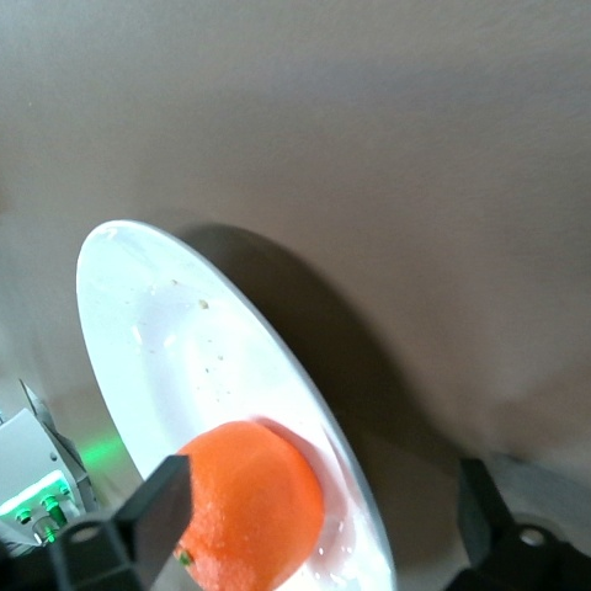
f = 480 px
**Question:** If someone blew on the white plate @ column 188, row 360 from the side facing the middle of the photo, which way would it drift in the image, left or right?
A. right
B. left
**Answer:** B. left

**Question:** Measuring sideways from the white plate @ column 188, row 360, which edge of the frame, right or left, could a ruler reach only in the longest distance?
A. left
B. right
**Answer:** B. right

